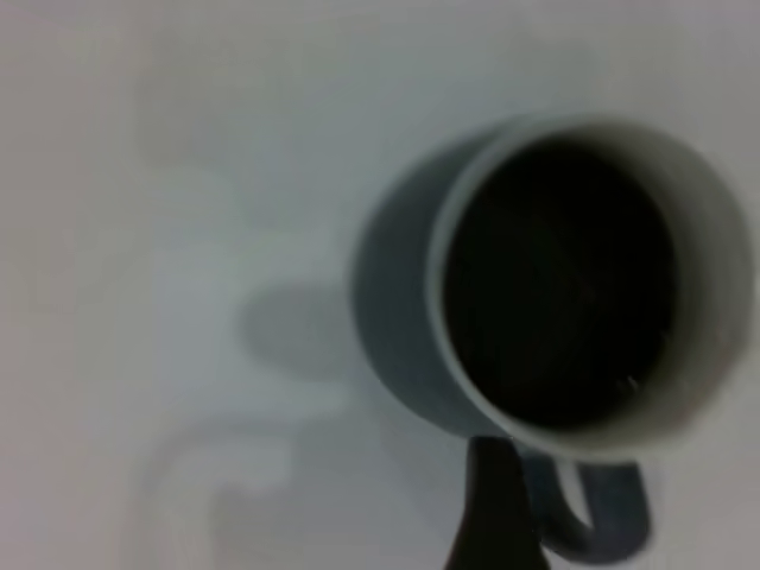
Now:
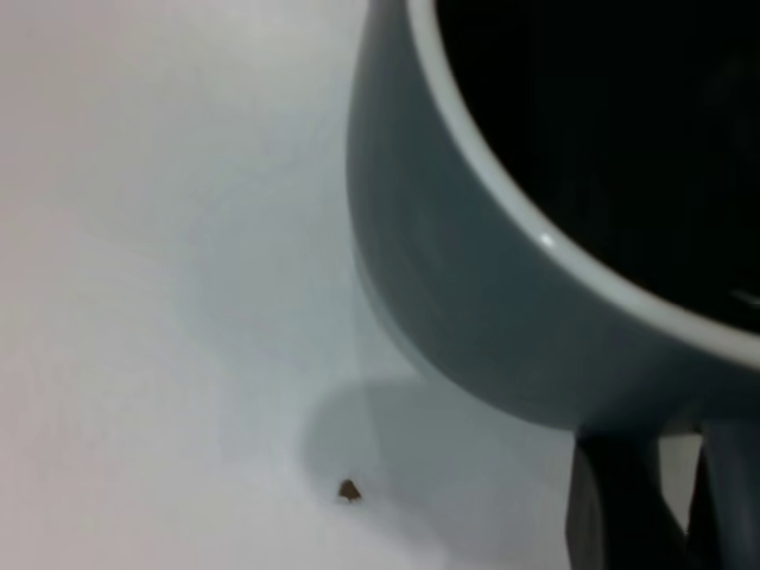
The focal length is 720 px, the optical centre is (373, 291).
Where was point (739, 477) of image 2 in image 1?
on the gripper
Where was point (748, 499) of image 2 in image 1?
on the gripper
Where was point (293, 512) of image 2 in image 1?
out of view
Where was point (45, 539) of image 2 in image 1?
out of view
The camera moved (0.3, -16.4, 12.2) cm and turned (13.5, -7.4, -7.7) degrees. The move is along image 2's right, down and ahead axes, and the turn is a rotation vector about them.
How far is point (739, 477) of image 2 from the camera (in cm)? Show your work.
Match in image 1: it moves with the camera, so can't triangulate
Depth by eye ≈ 11.3 cm
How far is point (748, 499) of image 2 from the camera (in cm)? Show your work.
Match in image 1: it moves with the camera, so can't triangulate
Depth by eye ≈ 11.1 cm
